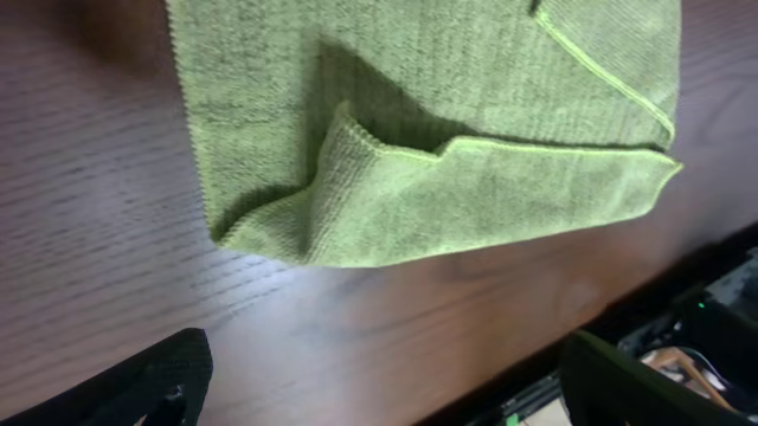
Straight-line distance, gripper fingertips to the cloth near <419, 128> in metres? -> The separation between the fingertips and the cloth near <419, 128> measures 0.124 meters.
